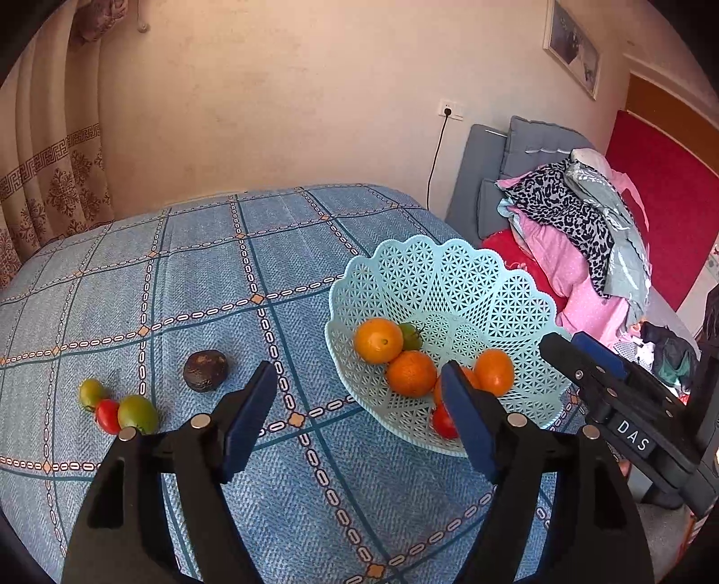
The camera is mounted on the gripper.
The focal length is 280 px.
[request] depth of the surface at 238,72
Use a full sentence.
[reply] Measured from the camera, the surface at 238,72 is 67.9 centimeters away.
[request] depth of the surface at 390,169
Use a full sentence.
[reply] Measured from the camera, the surface at 390,169 is 123.5 centimeters away.
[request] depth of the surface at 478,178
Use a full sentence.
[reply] Measured from the camera, the surface at 478,178 is 131.3 centimeters away.
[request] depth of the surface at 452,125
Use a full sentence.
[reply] Measured from the camera, the surface at 452,125 is 117.6 centimeters away.
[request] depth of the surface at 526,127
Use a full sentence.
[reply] Measured from the camera, the surface at 526,127 is 105.8 centimeters away.
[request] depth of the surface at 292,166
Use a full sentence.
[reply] Measured from the camera, the surface at 292,166 is 103.6 centimeters away.
